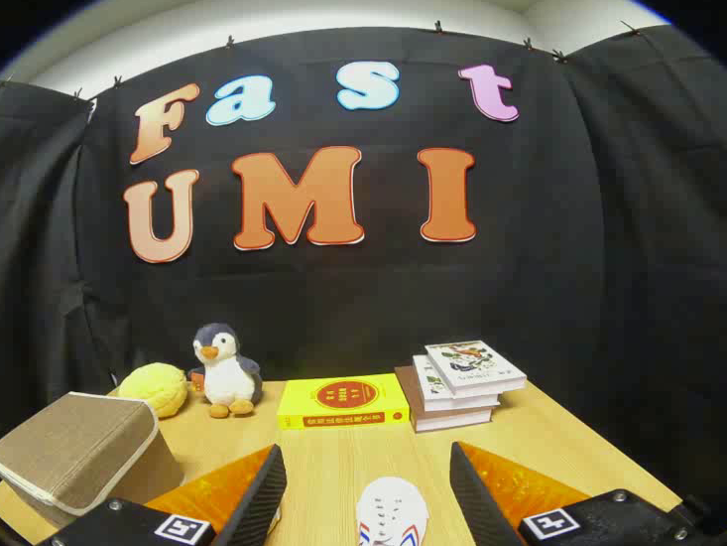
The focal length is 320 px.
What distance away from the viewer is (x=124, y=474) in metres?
0.25

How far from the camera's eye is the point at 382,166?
839 mm

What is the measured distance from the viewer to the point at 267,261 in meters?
0.88

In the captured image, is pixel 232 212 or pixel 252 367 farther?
pixel 232 212

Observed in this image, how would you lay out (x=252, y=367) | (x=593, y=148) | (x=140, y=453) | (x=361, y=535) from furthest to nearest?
(x=593, y=148) > (x=252, y=367) > (x=140, y=453) > (x=361, y=535)

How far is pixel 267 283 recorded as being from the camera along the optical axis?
34.74 inches

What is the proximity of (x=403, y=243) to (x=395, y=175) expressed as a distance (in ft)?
0.70

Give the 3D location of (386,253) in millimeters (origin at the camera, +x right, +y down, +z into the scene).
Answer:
(60, -60, 861)

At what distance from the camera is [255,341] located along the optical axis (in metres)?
0.90

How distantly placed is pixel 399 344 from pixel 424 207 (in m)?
0.43

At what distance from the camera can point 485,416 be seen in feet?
1.75

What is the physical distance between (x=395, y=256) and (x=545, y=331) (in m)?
0.52

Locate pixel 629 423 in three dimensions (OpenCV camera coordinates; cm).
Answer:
(88.3, 51.8, 68.3)

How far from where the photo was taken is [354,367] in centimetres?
88.7

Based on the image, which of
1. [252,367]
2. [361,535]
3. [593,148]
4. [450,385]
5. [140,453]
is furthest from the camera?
[593,148]

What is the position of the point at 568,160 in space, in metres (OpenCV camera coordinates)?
(0.625, -0.428, 0.811)

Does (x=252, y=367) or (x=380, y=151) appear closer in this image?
(x=252, y=367)

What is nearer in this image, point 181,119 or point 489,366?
point 489,366

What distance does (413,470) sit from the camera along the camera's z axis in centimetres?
41.3

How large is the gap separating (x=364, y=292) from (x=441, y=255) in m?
0.24

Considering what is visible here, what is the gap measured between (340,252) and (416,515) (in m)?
0.71

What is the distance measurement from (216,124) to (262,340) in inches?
30.86

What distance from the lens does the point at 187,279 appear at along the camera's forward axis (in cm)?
89.9
